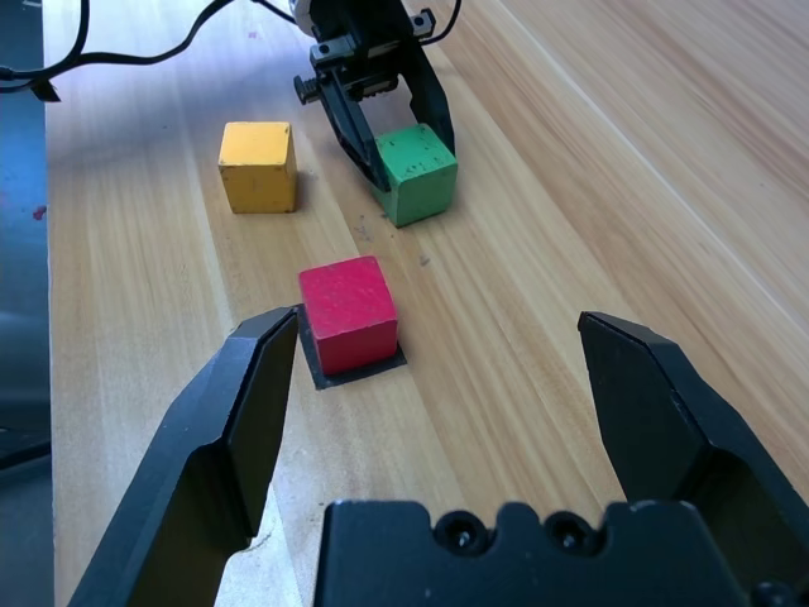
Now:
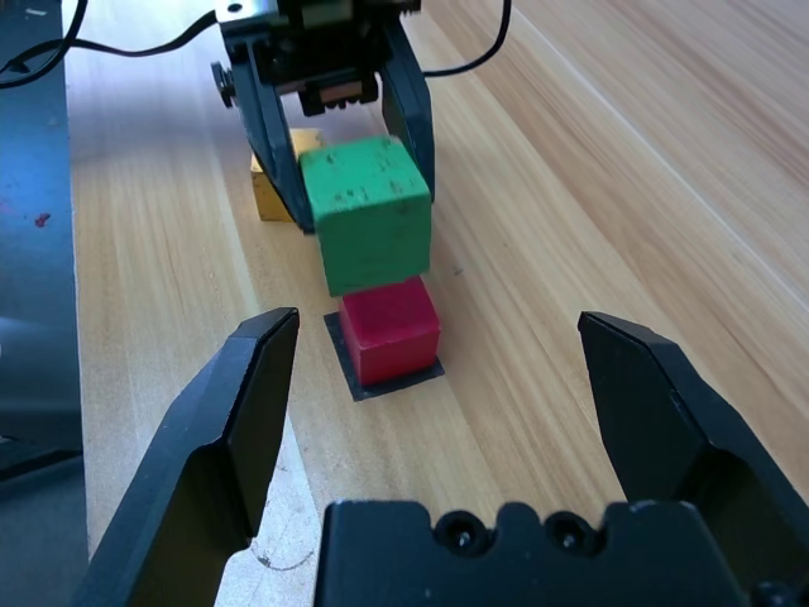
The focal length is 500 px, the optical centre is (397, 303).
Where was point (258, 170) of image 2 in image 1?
[225, 163]
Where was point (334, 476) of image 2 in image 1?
[293, 462]
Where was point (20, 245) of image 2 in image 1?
[18, 238]
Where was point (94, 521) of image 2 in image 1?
[59, 505]
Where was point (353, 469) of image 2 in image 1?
[312, 456]
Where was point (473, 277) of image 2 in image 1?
[440, 268]
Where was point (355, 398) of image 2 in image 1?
[318, 387]
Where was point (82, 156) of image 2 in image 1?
[58, 150]
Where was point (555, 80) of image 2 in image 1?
[532, 71]
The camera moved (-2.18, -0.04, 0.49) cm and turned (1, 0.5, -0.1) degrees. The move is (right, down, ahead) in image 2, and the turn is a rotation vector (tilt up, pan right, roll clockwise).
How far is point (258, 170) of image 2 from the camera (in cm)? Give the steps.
Match in image 1: (225, 163)
Lens distortion: small
With the camera's turn undone = (225, 163) rotated by (-1, -0.5, 0.1) degrees = (221, 172)
Shift in x = 221 − 258 = -37 px
Pixels from centre = 221 − 397 = -176 px
Depth = (focal length × move right − pixels from centre × move ahead) / shift = (500 × (-2.18) − (-176) × 0.49) / (-37) = (-1090 − (-86.24)) / (-37) = -1003.76 / (-37) = 27.1 cm
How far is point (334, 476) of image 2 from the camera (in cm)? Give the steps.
Match in image 1: (293, 462)
Lens distortion: small
With the camera's turn undone = (293, 462) rotated by (-1, -0.5, 0.1) degrees = (288, 472)
Shift in x = 288 − 334 = -46 px
Pixels from centre = 288 − 397 = -109 px
Depth = (focal length × move right − pixels from centre × move ahead) / shift = (500 × (-2.18) − (-109) × 0.49) / (-46) = (-1090 − (-53.41)) / (-46) = -1036.59 / (-46) = 22.5 cm
